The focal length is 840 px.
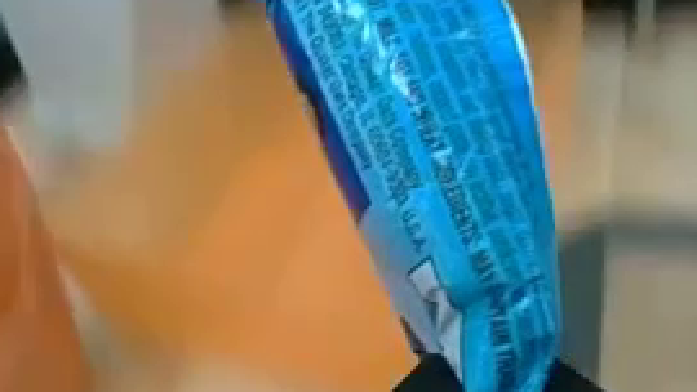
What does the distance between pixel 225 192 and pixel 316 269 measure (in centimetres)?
8.9

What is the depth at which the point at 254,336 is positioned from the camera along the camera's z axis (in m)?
0.376

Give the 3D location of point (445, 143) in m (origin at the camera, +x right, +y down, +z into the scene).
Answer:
(0.011, -0.006, 0.095)

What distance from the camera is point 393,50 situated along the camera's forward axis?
97 millimetres

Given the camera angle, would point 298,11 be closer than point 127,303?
Yes

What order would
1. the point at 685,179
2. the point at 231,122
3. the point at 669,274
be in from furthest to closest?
the point at 231,122 > the point at 685,179 > the point at 669,274

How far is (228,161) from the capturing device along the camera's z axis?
49.5 cm

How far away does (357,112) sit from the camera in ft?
0.320

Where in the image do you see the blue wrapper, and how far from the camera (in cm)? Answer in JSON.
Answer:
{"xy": [424, 137], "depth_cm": 9.5}

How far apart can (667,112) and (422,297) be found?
433 mm

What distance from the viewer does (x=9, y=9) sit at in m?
0.457

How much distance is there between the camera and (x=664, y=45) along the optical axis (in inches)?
21.20

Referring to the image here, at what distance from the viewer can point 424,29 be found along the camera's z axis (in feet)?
0.323

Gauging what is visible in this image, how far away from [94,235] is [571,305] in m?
0.233

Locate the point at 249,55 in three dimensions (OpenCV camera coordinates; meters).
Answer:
(-0.056, -0.080, 0.493)

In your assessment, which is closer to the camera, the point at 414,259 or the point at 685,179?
the point at 414,259

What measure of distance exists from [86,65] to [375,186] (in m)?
0.413

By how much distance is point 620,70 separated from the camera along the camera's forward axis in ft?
1.719
